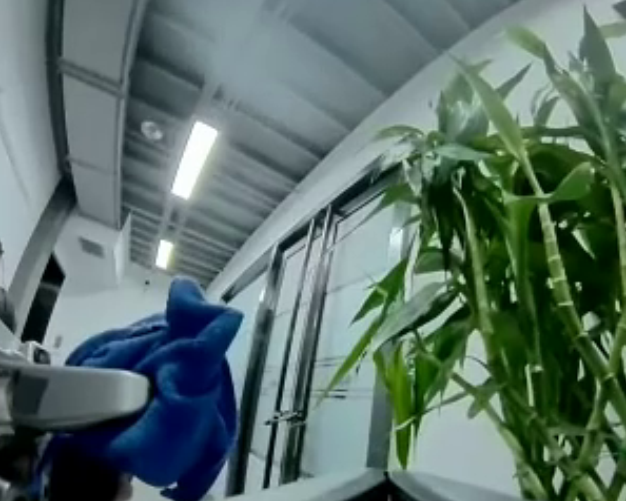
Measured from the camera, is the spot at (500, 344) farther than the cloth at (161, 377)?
Yes.
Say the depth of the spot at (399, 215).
Approx. 150 centimeters.
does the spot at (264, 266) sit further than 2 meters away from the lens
Yes.
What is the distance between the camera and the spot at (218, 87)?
Approx. 260 centimeters.
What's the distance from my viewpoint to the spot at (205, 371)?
Approx. 16 centimeters.
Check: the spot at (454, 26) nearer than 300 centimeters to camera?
Yes.
